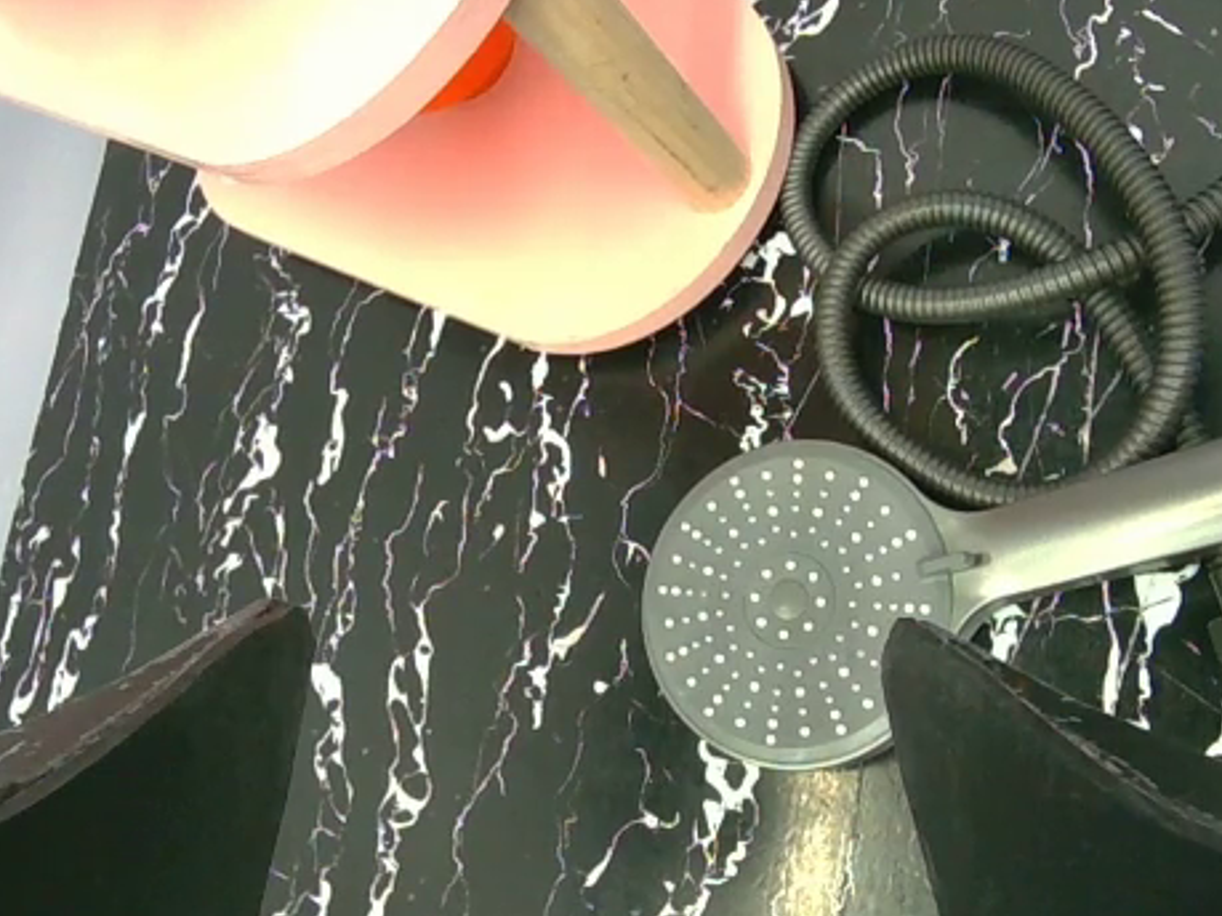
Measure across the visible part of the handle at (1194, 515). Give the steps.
Real size ≈ 3.0 cm
Opposite edges: (1177, 453), (1205, 553)
Size in pixels = √((1205 - 1177)² + (553 - 453)²) = 104 px
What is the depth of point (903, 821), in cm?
36.0
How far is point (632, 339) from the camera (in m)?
0.443
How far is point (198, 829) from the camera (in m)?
0.112
